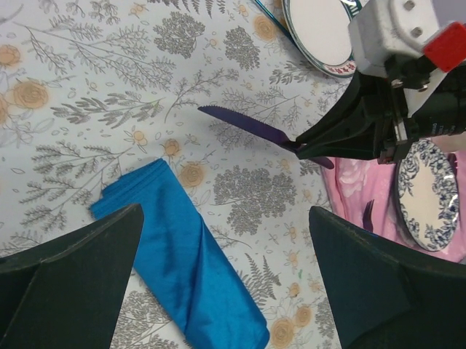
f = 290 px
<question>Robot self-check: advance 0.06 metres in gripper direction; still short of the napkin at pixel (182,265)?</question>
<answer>nope</answer>
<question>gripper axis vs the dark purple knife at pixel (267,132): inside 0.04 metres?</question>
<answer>nope</answer>
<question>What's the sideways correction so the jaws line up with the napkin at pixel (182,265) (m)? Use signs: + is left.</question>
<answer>0.047</answer>
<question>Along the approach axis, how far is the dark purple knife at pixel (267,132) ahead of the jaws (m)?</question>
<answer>0.139</answer>
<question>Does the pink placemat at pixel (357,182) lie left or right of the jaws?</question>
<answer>right</answer>
